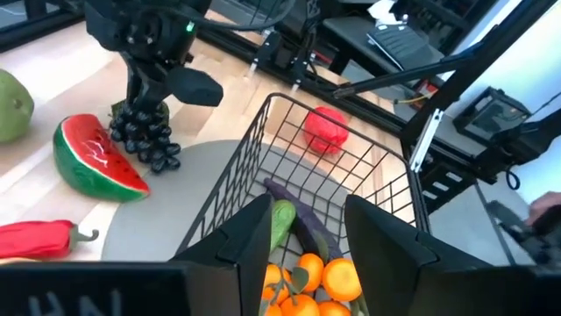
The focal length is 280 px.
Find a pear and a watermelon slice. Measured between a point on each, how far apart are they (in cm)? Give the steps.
Pear: pixel (16, 100), depth ≈ 31.2 cm
Watermelon slice: pixel (96, 170), depth ≈ 31.0 cm
Difference across the image ≈ 12.0 cm
Depth difference = 31.2 - 31.0 = 0.2 cm
Straight-line distance = √(difference across the image² + depth difference²) = √(12.0² + 0.2²) = 12.0 cm
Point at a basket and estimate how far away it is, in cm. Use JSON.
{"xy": [320, 176], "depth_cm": 50.8}
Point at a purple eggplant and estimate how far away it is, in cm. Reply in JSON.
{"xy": [314, 236], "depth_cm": 36.9}
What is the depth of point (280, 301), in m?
0.303
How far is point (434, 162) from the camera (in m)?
0.774
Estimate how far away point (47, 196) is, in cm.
30.9
